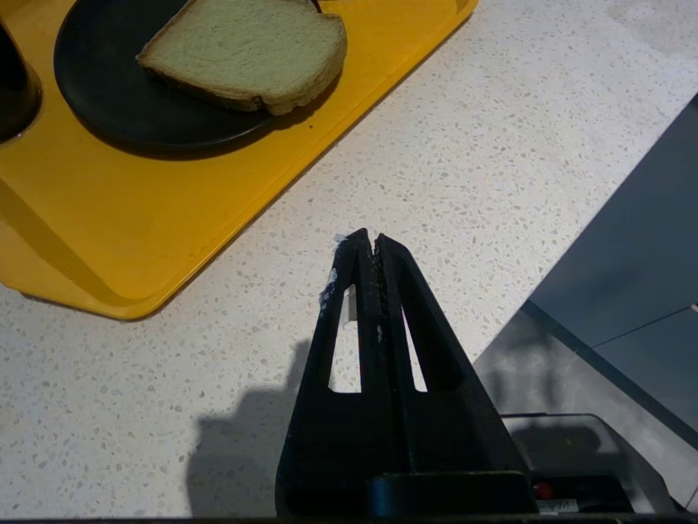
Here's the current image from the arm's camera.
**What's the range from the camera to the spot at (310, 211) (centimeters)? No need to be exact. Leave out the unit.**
32

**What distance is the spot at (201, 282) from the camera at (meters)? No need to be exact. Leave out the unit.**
0.30

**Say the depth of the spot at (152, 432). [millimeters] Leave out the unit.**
265

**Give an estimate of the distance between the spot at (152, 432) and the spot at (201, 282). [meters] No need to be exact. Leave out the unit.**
0.09

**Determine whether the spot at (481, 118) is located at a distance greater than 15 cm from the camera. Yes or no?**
yes

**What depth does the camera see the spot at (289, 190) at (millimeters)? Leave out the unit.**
331

